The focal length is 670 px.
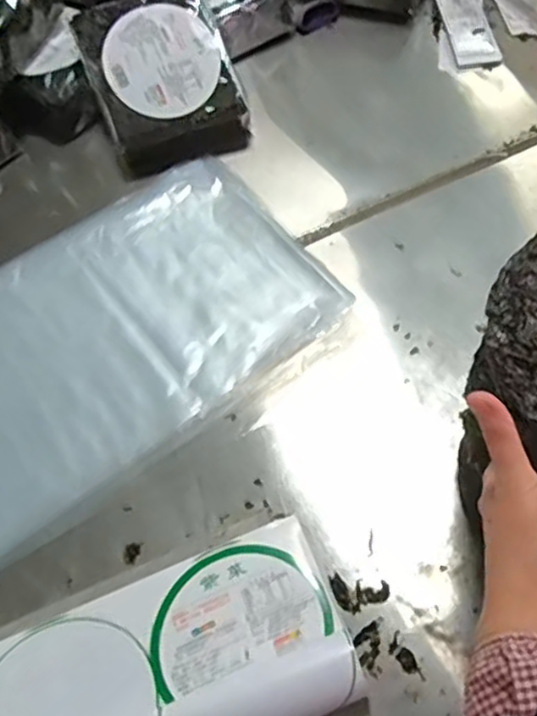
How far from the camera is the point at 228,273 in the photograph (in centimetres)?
89.4

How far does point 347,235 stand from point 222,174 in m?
0.208

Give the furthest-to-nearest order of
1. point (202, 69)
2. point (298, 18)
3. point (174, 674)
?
point (298, 18)
point (202, 69)
point (174, 674)

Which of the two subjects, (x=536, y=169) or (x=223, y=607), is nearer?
(x=223, y=607)

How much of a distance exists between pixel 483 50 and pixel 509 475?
2.890ft

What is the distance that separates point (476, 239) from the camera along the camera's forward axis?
840 millimetres

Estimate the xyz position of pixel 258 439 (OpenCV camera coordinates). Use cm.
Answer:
(-0.7, 9.2, 76.3)

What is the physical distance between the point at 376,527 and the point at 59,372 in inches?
16.47

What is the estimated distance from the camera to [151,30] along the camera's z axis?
0.960m

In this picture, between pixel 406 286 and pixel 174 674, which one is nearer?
pixel 174 674

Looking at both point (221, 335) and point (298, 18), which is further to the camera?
point (298, 18)

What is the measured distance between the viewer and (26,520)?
2.508ft

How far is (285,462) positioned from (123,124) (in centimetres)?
51.7

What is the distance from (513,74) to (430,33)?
156 mm

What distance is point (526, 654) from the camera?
1.042 feet

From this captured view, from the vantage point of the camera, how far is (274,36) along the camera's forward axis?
1.115 m

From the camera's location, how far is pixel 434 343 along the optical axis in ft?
2.570

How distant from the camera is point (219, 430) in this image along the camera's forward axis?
0.774 m

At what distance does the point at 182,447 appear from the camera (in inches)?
30.21

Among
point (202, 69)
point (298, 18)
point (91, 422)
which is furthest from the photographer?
point (298, 18)

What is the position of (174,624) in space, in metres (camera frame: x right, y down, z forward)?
(-0.085, 0.253, 0.651)

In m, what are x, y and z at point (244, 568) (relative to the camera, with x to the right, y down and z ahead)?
(-0.020, 0.207, 0.664)

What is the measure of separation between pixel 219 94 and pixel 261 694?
0.758 meters
